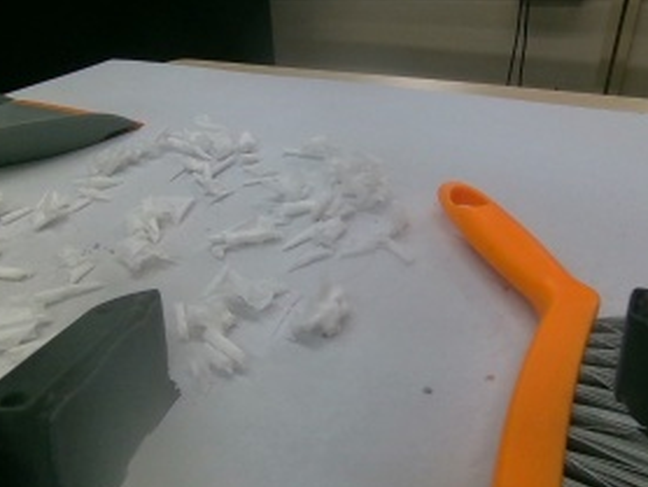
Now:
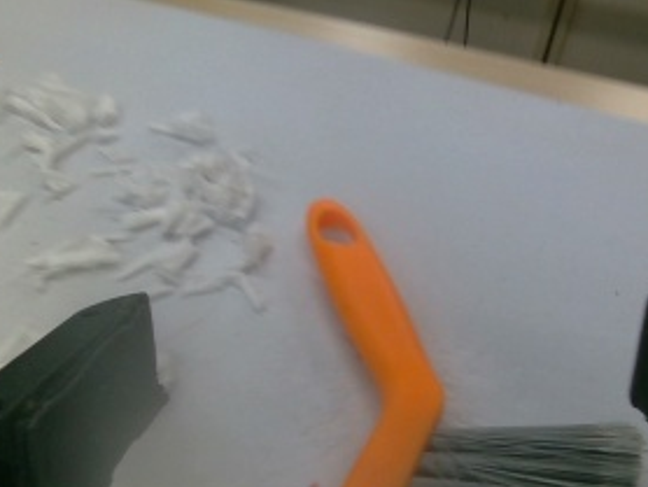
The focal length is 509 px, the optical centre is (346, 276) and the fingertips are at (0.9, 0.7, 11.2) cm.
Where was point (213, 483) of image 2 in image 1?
[401, 377]
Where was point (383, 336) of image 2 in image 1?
[528, 269]
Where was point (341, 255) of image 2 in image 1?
[477, 214]
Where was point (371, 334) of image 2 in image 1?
[517, 268]
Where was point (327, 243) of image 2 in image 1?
[462, 207]
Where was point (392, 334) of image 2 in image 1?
[536, 267]
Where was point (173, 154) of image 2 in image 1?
[308, 167]
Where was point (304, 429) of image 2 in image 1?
[470, 340]
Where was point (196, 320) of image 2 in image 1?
[357, 272]
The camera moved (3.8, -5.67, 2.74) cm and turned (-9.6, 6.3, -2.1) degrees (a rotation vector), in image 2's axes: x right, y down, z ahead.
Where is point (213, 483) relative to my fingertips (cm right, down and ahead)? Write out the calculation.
In image 1: (401, 377)
Lens distortion: small
Without the rotation = (401, 377) rotated by (9.6, -6.3, 2.1) degrees = (342, 291)
Disparity in y = 291 − 483 = -192 px
Pixels from centre = 291 − 276 = 15 px
Depth = (focal length × move down − pixels from centre × move ahead) ÷ disparity = (509 × (-5.67) − 15 × 2.74) ÷ (-192) = (-2886.03 − 41.1) ÷ (-192) = -2927.13 ÷ (-192) = 15.2 cm
Right of the camera = (x − centre x) × depth ÷ focal length = (213 − 346) × 15.2 ÷ 509 = -4.0 cm
Down from the camera = (y − centre y) × depth ÷ focal length = (483 − 276) × 15.2 ÷ 509 = 6.2 cm
From the fingertips = (right, down, depth) − fingertips = (-4.0, 6.2, 15.2) − (0.9, 0.7, 11.2) = (-4.9, 5.5, 4.0) cm
Would the fingertips close on that exact spot? no
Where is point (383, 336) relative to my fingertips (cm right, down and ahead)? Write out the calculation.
In image 1: (528, 269)
Lens distortion: small
Without the rotation = (528, 269) rotated by (9.6, -6.3, 2.1) degrees = (471, 190)
Disparity in y = 190 − 336 = -146 px
Pixels from centre = 190 − 276 = -86 px
Depth = (focal length × move down − pixels from centre × move ahead) ÷ disparity = (509 × (-5.67) − (-86) × 2.74) ÷ (-146) = (-2886.03 − (-235.64)) ÷ (-146) = -2650.39 ÷ (-146) = 18.2 cm
Right of the camera = (x − centre x) × depth ÷ focal length = (383 − 346) × 18.2 ÷ 509 = 1.3 cm
Down from the camera = (y − centre y) × depth ÷ focal length = (336 − 276) × 18.2 ÷ 509 = 2.1 cm
From the fingertips = (right, down, depth) − fingertips = (1.3, 2.1, 18.2) − (0.9, 0.7, 11.2) = (0.4, 1.4, 7.0) cm
Would the fingertips close on that exact spot? no
